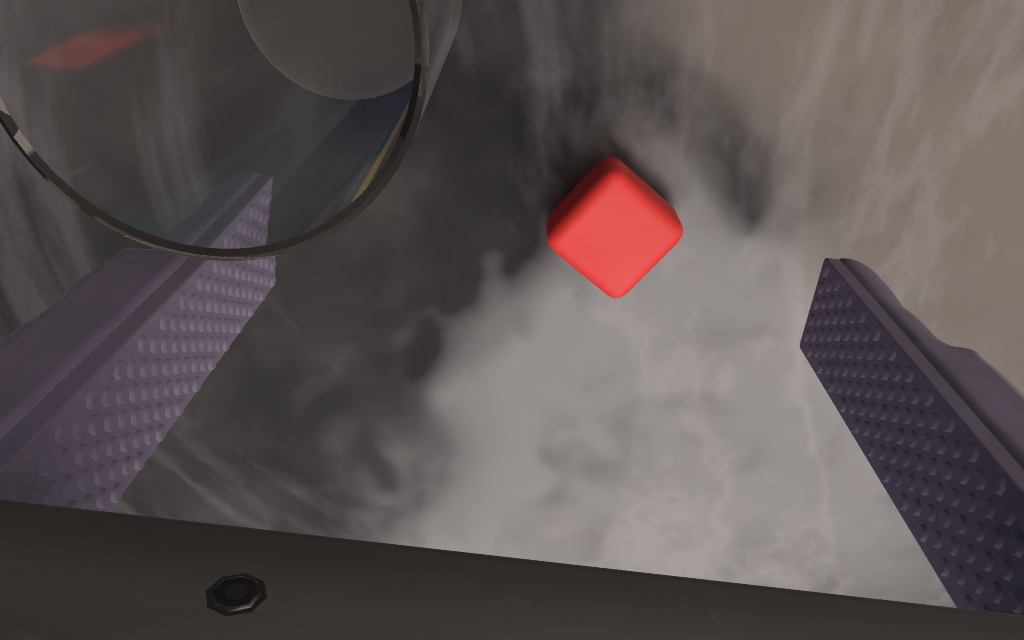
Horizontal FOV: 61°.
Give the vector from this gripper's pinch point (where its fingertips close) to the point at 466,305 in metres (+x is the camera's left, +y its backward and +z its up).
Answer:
(0.021, -0.051, -0.008)

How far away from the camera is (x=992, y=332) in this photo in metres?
0.257

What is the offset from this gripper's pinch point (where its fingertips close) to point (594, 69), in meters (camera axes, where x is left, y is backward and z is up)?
(-0.014, -0.021, 0.054)

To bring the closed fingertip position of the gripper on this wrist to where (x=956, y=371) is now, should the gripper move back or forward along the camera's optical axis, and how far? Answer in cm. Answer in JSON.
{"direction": "back", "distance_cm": 5.6}

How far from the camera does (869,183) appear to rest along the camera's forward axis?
239 millimetres

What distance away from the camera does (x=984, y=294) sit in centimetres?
25.2

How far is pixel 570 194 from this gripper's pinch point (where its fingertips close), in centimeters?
3.8

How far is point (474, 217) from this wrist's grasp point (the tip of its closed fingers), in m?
0.047

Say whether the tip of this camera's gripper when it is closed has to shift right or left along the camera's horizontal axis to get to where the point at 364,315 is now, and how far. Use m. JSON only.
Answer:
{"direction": "left", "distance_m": 0.052}

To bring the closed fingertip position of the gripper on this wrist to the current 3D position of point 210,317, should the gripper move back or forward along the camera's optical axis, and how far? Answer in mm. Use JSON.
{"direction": "back", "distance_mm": 43}

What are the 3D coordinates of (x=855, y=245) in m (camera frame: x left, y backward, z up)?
(-0.098, -0.247, 0.021)

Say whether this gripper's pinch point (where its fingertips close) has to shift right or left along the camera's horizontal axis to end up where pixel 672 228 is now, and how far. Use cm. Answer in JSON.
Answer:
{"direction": "right", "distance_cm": 3.4}

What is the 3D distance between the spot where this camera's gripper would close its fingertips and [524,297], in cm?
5.0

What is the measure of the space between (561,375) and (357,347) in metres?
0.063

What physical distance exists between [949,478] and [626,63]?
0.135 m

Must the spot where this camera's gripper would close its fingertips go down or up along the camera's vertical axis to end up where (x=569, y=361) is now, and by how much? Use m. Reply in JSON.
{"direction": "down", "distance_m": 0.025}

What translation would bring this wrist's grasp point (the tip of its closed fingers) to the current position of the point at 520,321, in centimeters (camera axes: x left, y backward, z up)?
(0.5, -5.3, -1.2)

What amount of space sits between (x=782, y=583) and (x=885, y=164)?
5.79 inches

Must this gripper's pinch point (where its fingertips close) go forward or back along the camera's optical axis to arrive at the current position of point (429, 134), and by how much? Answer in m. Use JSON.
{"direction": "forward", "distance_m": 0.030}

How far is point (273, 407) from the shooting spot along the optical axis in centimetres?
27.6
